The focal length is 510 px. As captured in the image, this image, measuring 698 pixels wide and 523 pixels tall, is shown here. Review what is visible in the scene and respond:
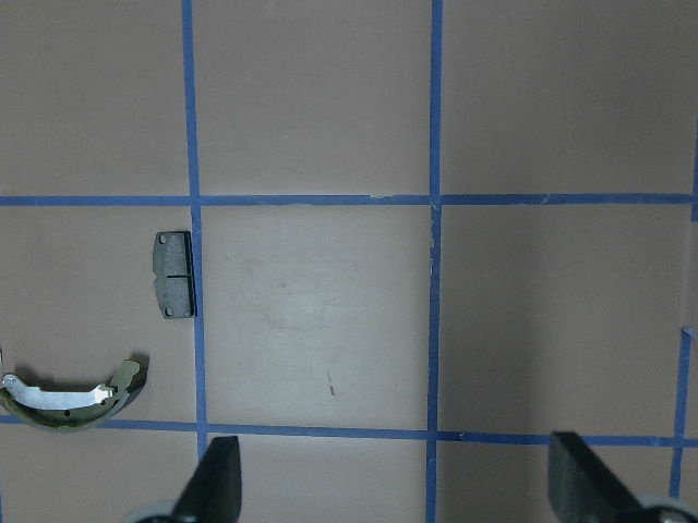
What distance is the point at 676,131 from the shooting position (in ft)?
1.526

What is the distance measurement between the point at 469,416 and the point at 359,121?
313 millimetres

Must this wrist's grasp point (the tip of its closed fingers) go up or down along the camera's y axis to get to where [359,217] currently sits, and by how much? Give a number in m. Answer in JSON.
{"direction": "up", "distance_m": 0.103}

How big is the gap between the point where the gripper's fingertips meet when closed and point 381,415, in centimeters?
37.1

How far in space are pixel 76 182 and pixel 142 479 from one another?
323 mm

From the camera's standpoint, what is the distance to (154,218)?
0.514 m

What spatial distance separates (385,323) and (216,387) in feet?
0.622

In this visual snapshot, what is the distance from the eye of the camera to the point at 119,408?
51.3 cm

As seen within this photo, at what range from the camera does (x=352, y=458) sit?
524 millimetres

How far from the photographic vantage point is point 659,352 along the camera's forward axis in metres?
0.488

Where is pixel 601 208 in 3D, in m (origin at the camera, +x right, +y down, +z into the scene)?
(0.236, -0.052, 0.478)

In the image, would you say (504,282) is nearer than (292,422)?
Yes

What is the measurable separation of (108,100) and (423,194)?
32.7 cm

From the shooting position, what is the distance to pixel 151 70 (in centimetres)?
49.8

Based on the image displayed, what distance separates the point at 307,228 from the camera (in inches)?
19.78

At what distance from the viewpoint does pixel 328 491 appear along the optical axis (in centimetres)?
53.1

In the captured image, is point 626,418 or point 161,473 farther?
point 161,473

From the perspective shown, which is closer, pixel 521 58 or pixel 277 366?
pixel 521 58

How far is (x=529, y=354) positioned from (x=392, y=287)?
151 millimetres

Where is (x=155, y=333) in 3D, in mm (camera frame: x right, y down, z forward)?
(-205, 73, 527)

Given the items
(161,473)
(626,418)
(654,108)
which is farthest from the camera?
(161,473)

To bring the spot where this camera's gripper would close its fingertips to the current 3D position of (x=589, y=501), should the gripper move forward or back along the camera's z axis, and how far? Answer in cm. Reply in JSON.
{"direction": "back", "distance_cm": 4.1}

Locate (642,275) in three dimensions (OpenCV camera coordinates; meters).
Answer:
(0.277, 0.011, 0.482)

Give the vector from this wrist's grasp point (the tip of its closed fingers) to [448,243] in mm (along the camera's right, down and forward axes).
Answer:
(82, -77, 333)

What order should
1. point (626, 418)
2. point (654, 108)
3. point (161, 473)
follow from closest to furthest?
point (654, 108) → point (626, 418) → point (161, 473)

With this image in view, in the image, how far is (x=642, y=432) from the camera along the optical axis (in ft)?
1.635

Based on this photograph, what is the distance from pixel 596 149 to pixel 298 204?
0.941 ft
